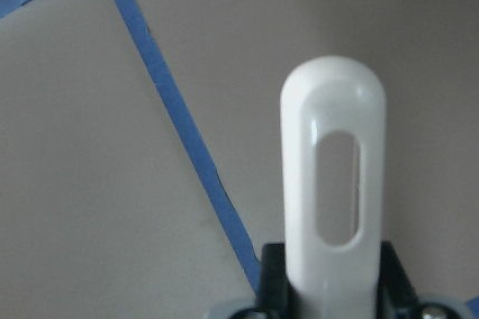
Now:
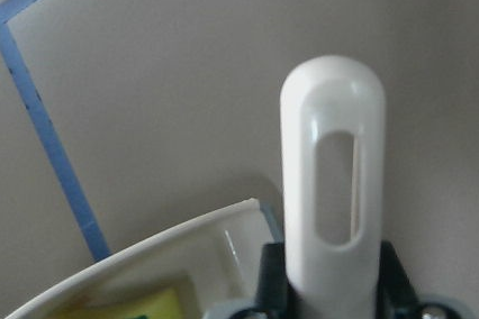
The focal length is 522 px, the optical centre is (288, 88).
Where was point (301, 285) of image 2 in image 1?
moved
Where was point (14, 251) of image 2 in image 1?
out of view
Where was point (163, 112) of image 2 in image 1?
out of view
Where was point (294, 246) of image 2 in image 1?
moved
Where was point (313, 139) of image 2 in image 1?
moved
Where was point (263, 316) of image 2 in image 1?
on the gripper
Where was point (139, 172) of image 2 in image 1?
out of view
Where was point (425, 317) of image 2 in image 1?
on the gripper
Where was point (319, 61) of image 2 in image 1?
moved
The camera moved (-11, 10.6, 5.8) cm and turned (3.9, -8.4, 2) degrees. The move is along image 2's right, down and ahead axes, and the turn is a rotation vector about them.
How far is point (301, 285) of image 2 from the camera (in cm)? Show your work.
Same point in image 1: it moved, so can't triangulate
Depth by eye: about 13.6 cm
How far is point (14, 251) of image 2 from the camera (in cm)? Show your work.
Same point in image 1: out of view, so can't triangulate
Depth by eye: about 26.6 cm
